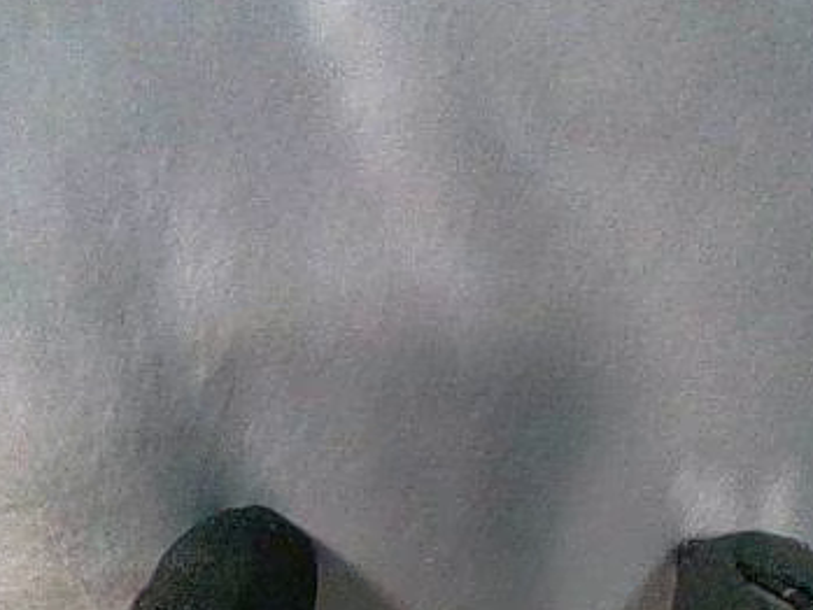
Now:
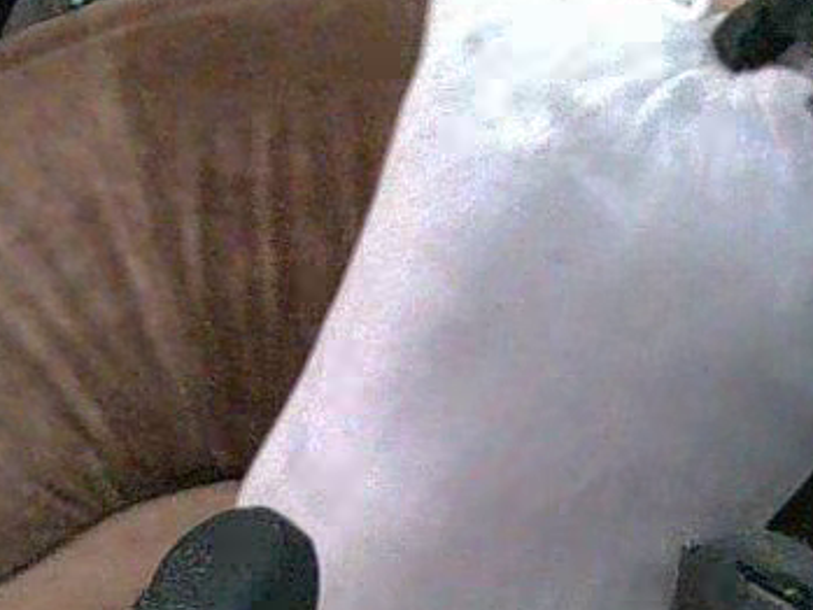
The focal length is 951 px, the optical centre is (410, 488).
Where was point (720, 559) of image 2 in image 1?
on the gripper
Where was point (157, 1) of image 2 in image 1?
out of view
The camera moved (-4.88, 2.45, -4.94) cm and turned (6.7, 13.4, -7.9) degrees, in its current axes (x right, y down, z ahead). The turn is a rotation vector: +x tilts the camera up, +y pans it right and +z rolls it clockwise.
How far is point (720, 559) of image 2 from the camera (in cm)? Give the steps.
Same point in image 1: it moves with the camera, so can't triangulate
Estimated depth ≈ 8.9 cm
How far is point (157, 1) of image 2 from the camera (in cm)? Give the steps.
Same point in image 1: out of view, so can't triangulate
Estimated depth ≈ 70.9 cm
